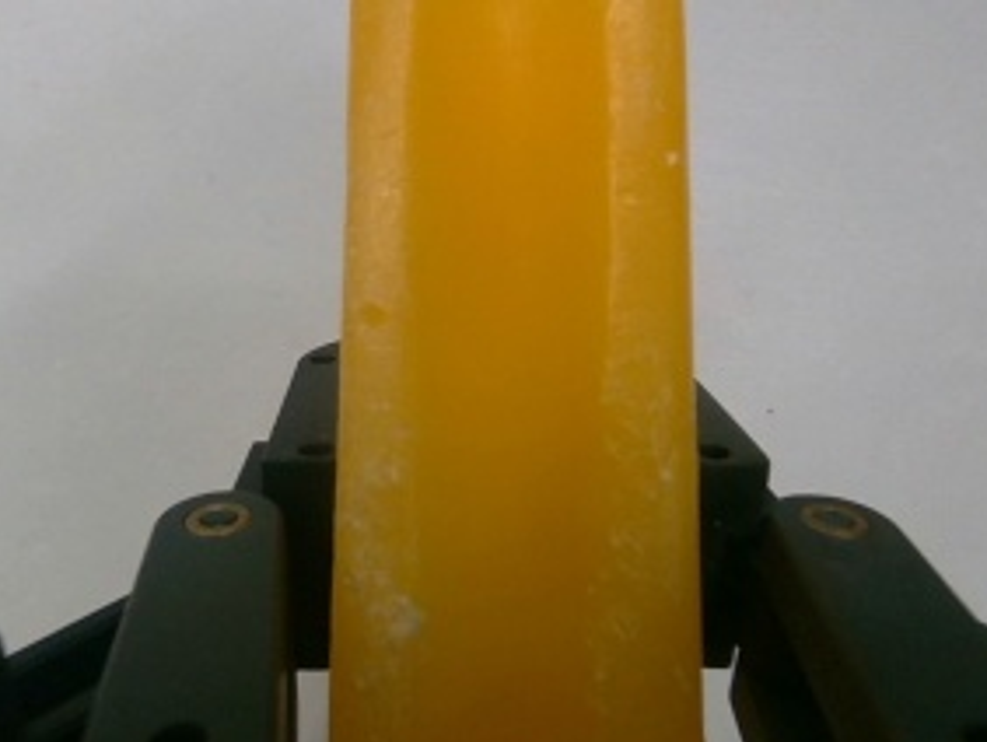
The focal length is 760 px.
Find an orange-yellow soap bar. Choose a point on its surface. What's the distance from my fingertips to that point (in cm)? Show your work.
Where the fingertips would meet: pixel (467, 387), depth ≈ 10.8 cm
Orange-yellow soap bar: pixel (519, 624), depth ≈ 7.0 cm
Ahead = object depth − fingertip depth = 7.0 − 10.8 = -3.8 cm
Right of the fingertips ≈ 0.3 cm
Down from the fingertips ≈ 2.3 cm
Straight-line distance = √(ahead² + right² + down²) = √((-3.8)² + 0.3² + 2.3²) = 4.5 cm
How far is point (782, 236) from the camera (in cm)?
18.4
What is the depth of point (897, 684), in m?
0.056
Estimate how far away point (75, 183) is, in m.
0.178
